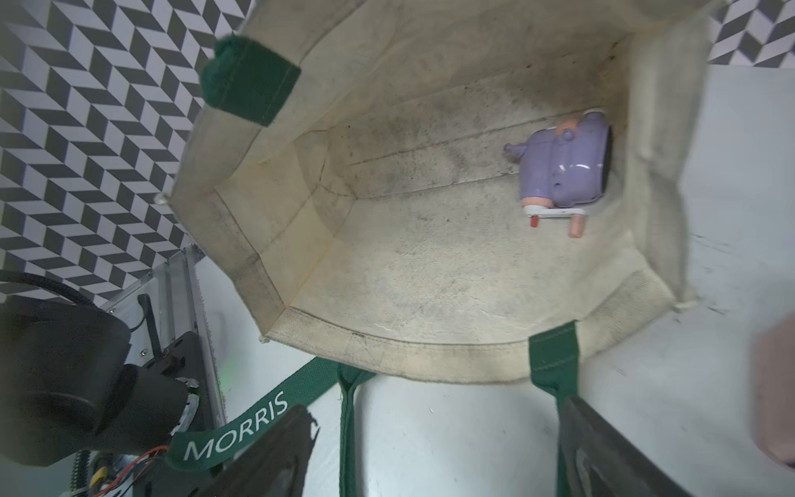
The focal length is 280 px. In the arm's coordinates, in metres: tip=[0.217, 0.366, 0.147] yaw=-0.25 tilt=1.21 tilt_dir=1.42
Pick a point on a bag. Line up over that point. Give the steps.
Bag: at (349, 202)
Going straight down, the gripper lands at: (460, 468)
Error right in the picture ≈ -0.108 m
Error up in the picture ≈ 0.261 m
Picture right, in the arm's axes = (cos(yaw), sin(yaw)) = (cos(-0.25), sin(-0.25)) = (0.969, -0.247)
Picture up, in the arm's axes = (-sin(yaw), cos(yaw)) = (0.247, 0.969)
Move = error right × picture right + error up × picture up = -0.108 × (0.969, -0.247) + 0.261 × (0.247, 0.969) = (-0.040, 0.280) m
New position = tip + move = (0.217, 0.366) + (-0.040, 0.280) = (0.177, 0.646) m
Distance to move = √((-0.040)² + 0.280²) = 0.283 m
Lined up already (within 0.02 m)? 0.283 ≥ 0.02, so no
